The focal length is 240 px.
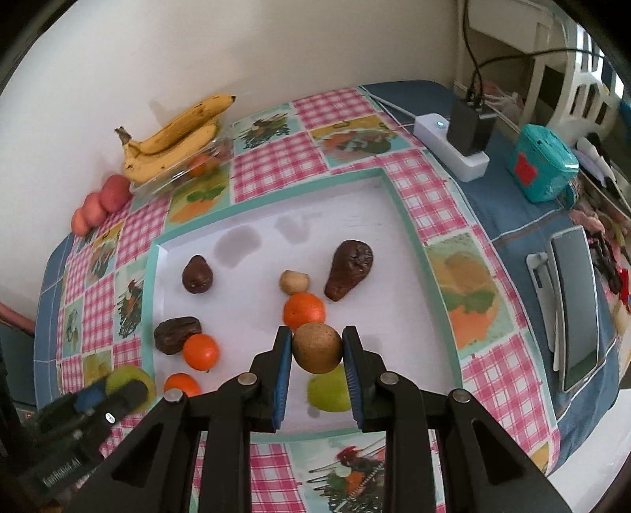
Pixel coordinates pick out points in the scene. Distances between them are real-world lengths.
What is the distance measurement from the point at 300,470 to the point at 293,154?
36.6cm

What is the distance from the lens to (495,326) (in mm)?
176

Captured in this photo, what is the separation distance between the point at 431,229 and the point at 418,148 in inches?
4.74

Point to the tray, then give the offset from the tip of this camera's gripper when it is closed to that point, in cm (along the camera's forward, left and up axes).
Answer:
[355, 213], offset (11.6, -4.2, 9.6)

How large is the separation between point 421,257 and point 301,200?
0.455 feet

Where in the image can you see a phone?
(576,308)

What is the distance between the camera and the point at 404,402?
0.214 feet

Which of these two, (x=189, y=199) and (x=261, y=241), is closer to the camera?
(x=261, y=241)

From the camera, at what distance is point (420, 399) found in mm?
65

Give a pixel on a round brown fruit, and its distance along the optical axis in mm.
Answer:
[316, 347], 107 mm

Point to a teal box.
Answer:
(542, 164)

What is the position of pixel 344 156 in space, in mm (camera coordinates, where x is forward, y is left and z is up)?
(278, -38, 144)

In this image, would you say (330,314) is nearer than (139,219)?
Yes

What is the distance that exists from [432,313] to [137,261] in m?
0.385

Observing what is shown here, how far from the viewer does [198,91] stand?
316mm

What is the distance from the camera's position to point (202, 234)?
271 millimetres

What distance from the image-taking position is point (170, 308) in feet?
0.807

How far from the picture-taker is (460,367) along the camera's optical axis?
5.78 inches

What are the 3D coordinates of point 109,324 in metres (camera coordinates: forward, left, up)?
(0.266, 0.314, -0.082)

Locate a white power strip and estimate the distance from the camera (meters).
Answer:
(450,151), 0.237 meters

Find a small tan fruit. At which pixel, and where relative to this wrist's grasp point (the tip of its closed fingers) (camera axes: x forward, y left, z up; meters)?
(294,281), offset (0.077, 0.018, 0.028)

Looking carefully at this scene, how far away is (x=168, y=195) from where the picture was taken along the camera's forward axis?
34.0cm

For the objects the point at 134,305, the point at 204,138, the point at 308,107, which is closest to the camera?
the point at 134,305
